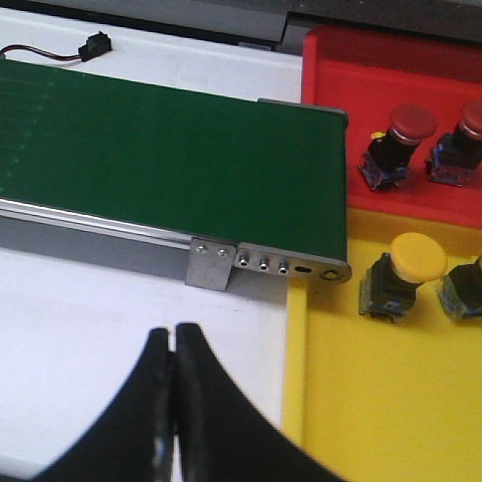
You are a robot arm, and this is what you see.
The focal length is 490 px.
**Question:** Should a hand pushing the yellow button at <418, 255> toward the gripper rest on its left side, camera's view?
**Answer:** No

**Question:** If the photo were rotated 90 degrees clockwise, which would be further right: the yellow button at <418, 255> or the red button at <411, 121>?
**Answer:** The red button

**Question:** Moving the yellow tray at <389, 402> the least distance sideways to touch a side border, which border, left or right, would it touch?
**Answer:** Right

**Question:** Sweeping upward from the bottom border of the picture, would the yellow button at <418, 255> be reached before the red button at <411, 121>?
**Answer:** Yes

